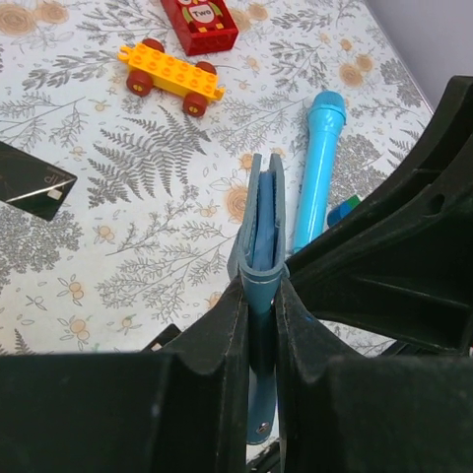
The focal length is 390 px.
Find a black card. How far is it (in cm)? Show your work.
Position in the image: (4, 172)
Edge pixels: (7, 202), (29, 154)
Apparent size = sqrt((29 - 7)^2 + (202 - 154)^2) = 53 px
Actual size: about 5.2 cm
Distance from the camera = focal length * actual size / apparent size = 390 * 5.2 / 53 = 38.3 cm
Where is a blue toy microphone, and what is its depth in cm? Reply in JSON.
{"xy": [326, 115], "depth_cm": 47.8}
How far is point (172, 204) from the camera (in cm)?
41.8
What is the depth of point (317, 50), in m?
0.560
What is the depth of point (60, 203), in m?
0.376
